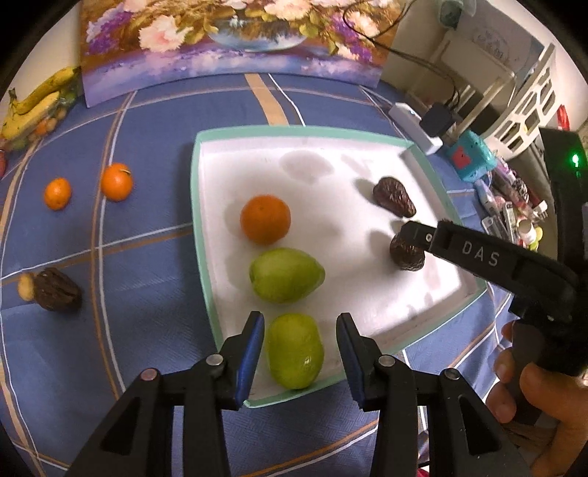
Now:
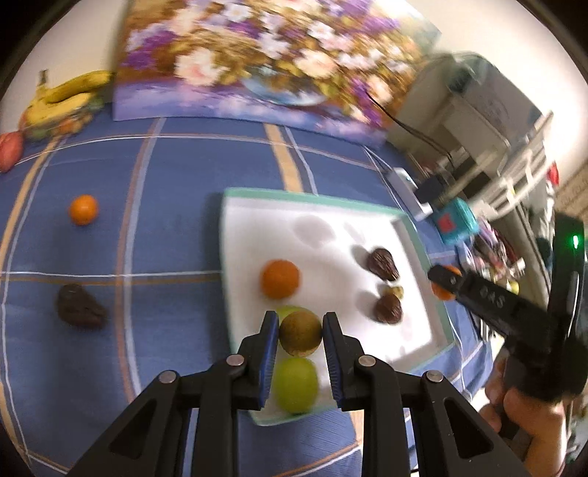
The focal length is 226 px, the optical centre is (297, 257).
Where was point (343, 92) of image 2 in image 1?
[324, 30]
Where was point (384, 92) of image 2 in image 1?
[369, 27]
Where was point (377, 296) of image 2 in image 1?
[392, 235]
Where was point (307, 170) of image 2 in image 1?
[295, 107]
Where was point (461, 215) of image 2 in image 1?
[476, 148]
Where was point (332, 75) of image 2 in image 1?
[308, 15]
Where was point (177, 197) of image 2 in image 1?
[149, 156]
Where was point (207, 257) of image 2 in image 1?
[180, 211]
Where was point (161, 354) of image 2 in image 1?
[137, 327]
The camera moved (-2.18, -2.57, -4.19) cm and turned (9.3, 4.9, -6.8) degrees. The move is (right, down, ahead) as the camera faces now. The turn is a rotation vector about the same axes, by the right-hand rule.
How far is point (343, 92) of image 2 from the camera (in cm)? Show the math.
In image 1: (324, 30)
Lens distortion: too large to triangulate
Estimated depth ≈ 35.1 cm
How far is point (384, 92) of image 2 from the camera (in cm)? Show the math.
In image 1: (369, 27)
Lens distortion: too large to triangulate
Estimated depth ≈ 36.3 cm
